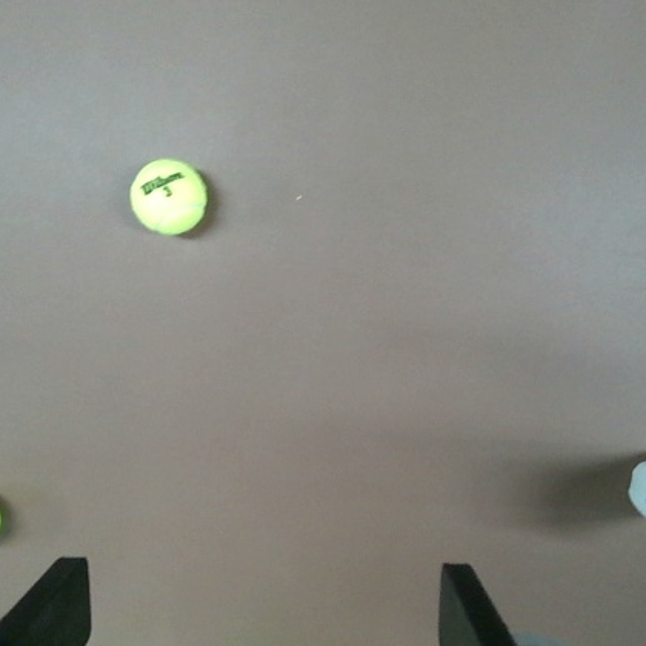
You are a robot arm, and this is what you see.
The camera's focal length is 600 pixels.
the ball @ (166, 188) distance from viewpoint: 53.5 centimeters.
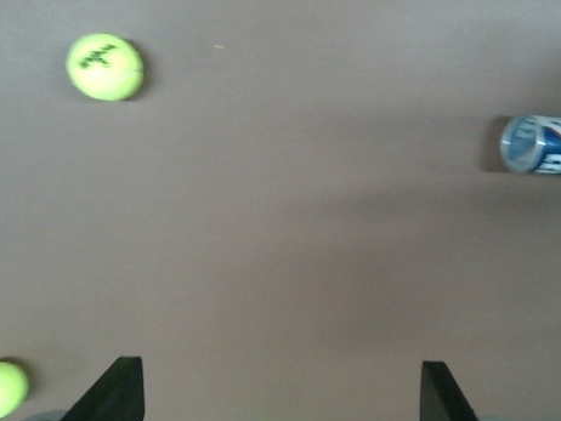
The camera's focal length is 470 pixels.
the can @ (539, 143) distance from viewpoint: 57.3 centimeters.
